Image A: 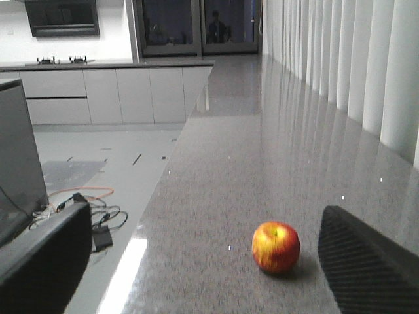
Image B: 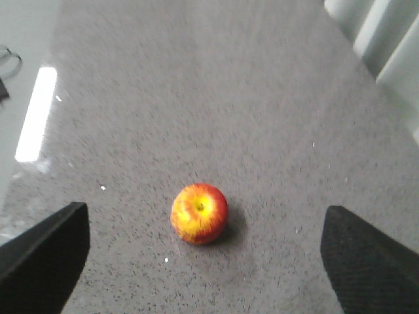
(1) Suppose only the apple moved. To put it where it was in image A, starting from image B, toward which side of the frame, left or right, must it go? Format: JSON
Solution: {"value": "right"}
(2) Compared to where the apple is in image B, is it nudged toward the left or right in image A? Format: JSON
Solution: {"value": "right"}
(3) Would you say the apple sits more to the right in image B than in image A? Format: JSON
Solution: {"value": "no"}
